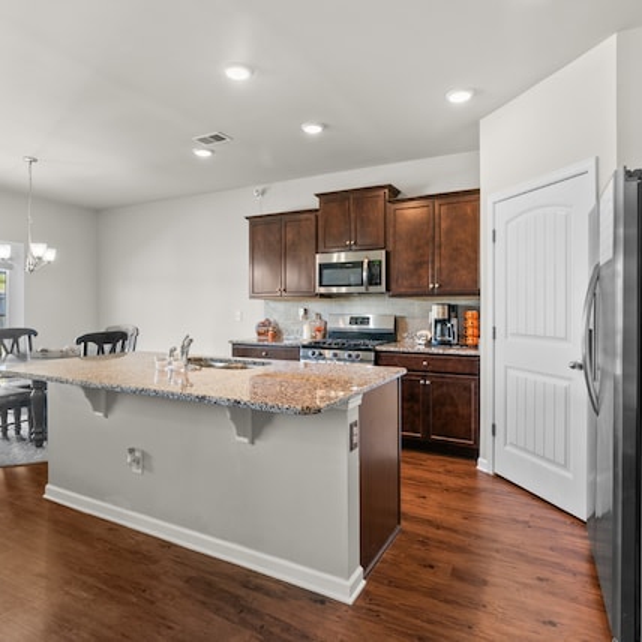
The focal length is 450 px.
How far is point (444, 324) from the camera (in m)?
4.227
